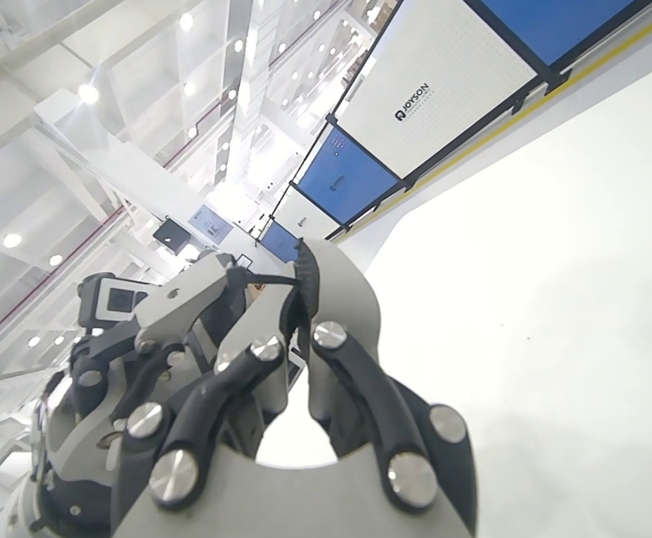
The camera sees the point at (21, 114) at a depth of 3.935 m.
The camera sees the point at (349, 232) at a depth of 3.768 m.
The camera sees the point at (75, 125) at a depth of 4.368 m.
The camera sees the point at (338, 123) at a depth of 2.893 m.
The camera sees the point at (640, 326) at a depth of 0.189 m.
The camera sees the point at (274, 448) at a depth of 0.461 m.
